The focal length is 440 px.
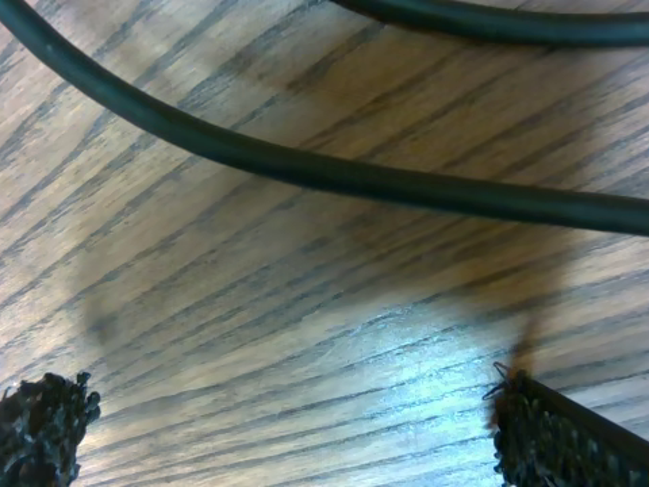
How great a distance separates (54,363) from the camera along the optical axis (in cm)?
11.5

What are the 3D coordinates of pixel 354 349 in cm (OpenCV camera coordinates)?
(0.7, 2.4, 10.2)

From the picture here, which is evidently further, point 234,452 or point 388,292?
point 234,452

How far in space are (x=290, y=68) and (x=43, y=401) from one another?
76mm

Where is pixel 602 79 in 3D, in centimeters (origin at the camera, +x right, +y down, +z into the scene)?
(4.6, -2.7, 7.5)

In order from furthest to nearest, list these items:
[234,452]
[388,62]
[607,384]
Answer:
1. [234,452]
2. [607,384]
3. [388,62]

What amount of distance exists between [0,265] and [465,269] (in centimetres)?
11.1

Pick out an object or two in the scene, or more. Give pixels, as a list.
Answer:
- cable (341, 171)

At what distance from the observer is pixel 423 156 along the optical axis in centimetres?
8.3

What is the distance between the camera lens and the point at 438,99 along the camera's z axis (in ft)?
0.258

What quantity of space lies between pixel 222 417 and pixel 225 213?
58 mm

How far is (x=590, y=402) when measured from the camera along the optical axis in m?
0.100

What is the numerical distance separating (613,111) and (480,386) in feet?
0.202

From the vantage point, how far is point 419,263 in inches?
3.60

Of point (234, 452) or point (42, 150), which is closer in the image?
point (42, 150)

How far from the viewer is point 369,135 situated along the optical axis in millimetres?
82

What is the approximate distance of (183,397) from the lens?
11.4cm

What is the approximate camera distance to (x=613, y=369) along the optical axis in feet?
0.315
